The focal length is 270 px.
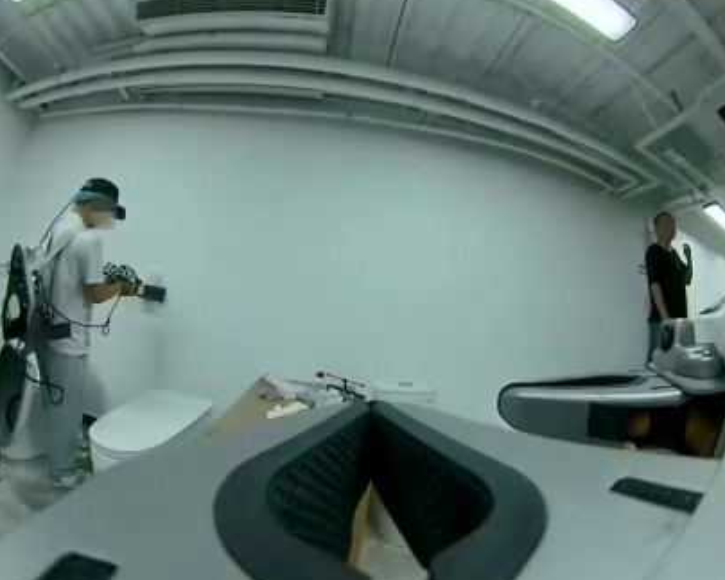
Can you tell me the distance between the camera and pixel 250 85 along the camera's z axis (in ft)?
5.263

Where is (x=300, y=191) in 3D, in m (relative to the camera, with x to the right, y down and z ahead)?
(-0.427, -0.674, 1.767)

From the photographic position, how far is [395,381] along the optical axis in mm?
1740

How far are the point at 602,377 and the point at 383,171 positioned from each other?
1.934 meters

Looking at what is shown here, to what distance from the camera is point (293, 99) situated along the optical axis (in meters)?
1.781

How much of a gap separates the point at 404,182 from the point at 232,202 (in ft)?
4.014

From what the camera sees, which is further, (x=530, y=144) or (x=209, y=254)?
(x=530, y=144)

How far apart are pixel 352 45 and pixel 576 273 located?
103.04 inches

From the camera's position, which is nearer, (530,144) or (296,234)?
(296,234)

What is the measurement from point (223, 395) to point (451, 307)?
1620mm

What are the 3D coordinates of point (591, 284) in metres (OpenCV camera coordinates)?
(2.073, -0.019, 2.035)

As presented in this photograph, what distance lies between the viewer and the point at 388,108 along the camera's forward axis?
1.864m

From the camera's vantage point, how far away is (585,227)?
6.862 ft

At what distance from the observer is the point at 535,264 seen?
1.959 m

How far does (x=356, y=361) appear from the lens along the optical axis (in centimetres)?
172.2

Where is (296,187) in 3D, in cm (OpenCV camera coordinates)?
(-45.3, -70.0, 176.5)

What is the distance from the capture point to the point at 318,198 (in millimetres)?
1778

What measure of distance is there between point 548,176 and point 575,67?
38.41 inches

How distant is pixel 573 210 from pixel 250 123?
2886mm

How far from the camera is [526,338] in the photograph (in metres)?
1.886
